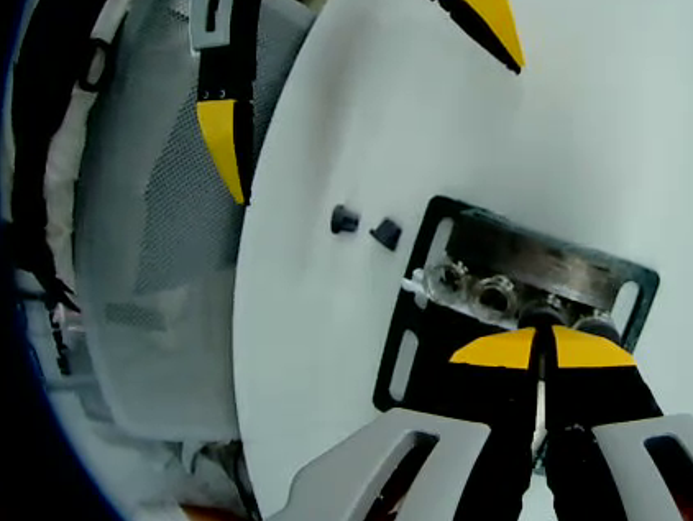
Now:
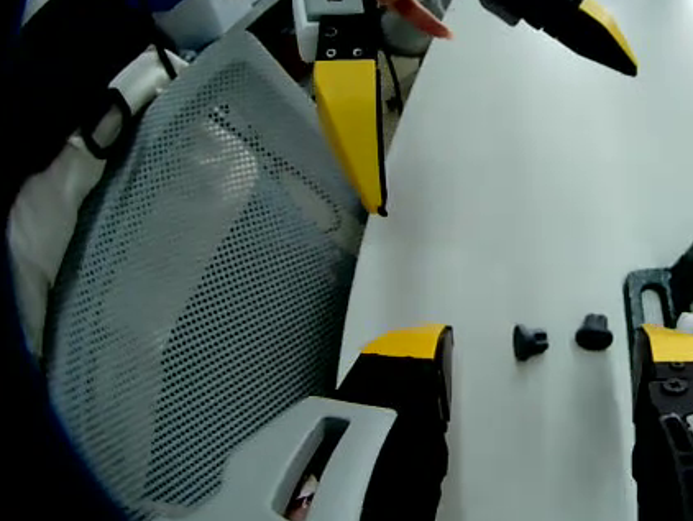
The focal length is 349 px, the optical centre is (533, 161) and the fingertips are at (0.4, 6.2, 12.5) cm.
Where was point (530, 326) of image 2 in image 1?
[349, 208]
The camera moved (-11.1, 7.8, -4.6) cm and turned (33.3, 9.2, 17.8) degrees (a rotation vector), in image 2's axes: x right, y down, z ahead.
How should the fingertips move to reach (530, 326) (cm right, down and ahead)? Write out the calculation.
In image 1: (349, 208)
Lens distortion: too large to triangulate
Estimated depth ~ 16.9 cm
Right of the camera ~ -0.2 cm
Down from the camera ~ 8.6 cm
From the fingertips = (right, down, depth) - fingertips = (-0.2, 8.6, 16.9) - (0.4, 6.2, 12.5) = (-0.6, 2.4, 4.4) cm
Between the fingers? no
